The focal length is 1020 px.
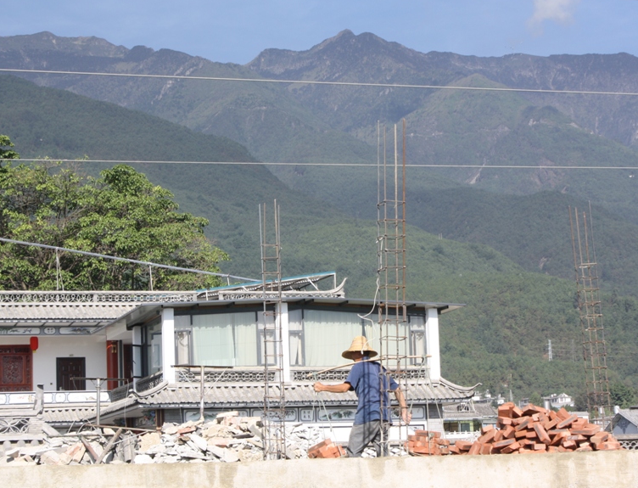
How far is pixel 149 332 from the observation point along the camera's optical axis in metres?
27.4

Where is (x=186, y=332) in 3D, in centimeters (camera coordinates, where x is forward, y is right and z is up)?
(2591, -339, -225)

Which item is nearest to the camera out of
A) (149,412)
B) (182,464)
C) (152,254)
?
(182,464)

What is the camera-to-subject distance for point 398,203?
1575 cm

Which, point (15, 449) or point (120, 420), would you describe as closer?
point (15, 449)

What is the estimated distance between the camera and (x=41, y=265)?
40.3 meters

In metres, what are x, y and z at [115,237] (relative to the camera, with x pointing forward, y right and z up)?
(40.02, -8.02, 0.27)

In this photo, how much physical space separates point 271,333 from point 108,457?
9290mm

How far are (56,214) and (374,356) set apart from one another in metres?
30.9

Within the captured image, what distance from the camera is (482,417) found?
67.1 metres

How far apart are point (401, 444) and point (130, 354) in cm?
1670

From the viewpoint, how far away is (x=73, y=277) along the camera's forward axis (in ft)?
131

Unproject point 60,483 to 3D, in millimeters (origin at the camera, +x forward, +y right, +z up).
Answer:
(11636, -2964, -2745)

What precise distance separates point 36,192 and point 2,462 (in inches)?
1133

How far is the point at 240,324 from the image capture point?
1023 inches

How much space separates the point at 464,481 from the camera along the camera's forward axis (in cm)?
1234

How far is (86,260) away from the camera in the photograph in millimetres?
40045

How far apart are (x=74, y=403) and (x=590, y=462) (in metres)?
19.2

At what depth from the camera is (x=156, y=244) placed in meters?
40.9

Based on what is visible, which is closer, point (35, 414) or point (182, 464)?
point (182, 464)

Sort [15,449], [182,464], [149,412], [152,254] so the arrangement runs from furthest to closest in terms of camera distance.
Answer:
1. [152,254]
2. [149,412]
3. [15,449]
4. [182,464]

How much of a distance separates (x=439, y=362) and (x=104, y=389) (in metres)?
10.5

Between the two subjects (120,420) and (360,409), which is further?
(120,420)
